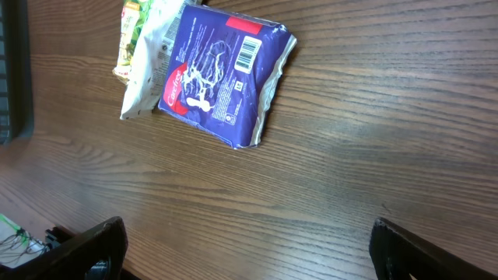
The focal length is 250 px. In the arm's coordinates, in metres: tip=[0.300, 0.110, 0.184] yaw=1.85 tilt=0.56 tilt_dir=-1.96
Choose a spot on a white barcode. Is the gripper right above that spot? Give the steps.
White barcode: pixel (246, 55)
Where the gripper would land: (328, 156)
Gap right in the picture ≈ -0.071 m
Gap up in the picture ≈ 0.101 m
Picture right, in the arm's axes = (cos(yaw), sin(yaw)) = (cos(1.85), sin(1.85)) = (-0.276, 0.961)
Picture up, in the arm's axes = (-sin(yaw), cos(yaw)) = (-0.961, -0.276)
Move = gap right × picture right + gap up × picture up = -0.071 × (-0.276, 0.961) + 0.101 × (-0.961, -0.276) = (-0.077, -0.096) m
Target = tip + move = (0.300, 0.110) + (-0.077, -0.096) = (0.223, 0.014) m
Length of the move = √((-0.077)² + (-0.096)²) = 0.123 m
Lined up (within 0.02 m)? 0.123 ≥ 0.02, so no
